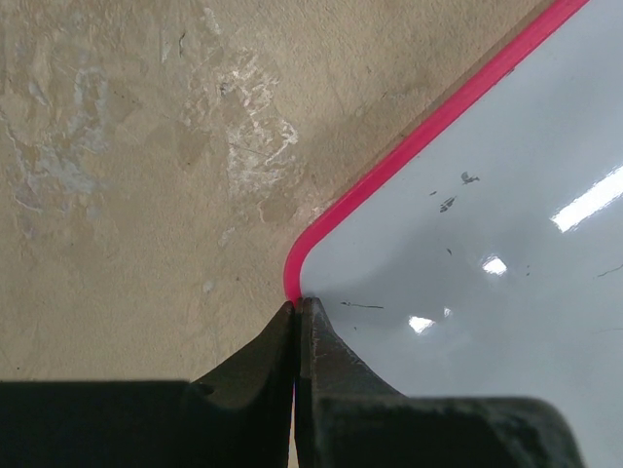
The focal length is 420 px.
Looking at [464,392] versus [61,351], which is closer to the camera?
[464,392]

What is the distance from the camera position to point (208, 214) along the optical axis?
15.3cm

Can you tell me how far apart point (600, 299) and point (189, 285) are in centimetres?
14.5

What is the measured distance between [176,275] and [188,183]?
38 millimetres

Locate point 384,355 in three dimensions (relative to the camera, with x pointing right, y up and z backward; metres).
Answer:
(0.027, -0.045, -0.153)

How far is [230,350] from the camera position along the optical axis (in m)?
0.171

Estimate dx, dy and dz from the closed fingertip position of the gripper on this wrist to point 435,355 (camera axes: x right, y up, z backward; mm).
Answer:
(48, -18, 0)

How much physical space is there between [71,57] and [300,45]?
3.18 inches

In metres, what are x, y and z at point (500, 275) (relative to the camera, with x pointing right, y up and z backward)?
(0.062, -0.014, -0.135)

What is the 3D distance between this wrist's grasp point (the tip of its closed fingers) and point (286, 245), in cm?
2.2

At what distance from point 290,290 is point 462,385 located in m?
0.072

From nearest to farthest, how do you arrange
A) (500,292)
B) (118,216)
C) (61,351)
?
(500,292) → (118,216) → (61,351)

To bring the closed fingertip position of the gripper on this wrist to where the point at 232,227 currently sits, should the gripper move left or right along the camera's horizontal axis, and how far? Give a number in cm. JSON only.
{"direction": "left", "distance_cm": 2.6}

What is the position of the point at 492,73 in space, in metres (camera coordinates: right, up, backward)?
(0.052, 0.046, -0.118)

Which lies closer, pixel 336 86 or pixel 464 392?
pixel 336 86

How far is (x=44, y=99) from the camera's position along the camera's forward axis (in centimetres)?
15.3

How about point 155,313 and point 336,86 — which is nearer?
point 336,86

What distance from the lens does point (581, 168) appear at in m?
0.120

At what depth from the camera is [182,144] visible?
147mm

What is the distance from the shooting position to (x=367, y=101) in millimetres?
129

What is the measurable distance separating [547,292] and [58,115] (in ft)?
0.593

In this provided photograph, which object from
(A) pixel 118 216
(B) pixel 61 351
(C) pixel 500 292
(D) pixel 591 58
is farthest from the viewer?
(B) pixel 61 351

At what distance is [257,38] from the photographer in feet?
0.427

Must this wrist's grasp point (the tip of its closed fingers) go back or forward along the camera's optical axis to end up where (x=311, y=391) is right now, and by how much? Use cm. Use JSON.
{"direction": "back", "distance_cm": 7.5}

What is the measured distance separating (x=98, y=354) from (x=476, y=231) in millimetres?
166

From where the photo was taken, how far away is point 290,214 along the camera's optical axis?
14.6cm

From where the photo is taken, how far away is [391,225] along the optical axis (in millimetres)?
138
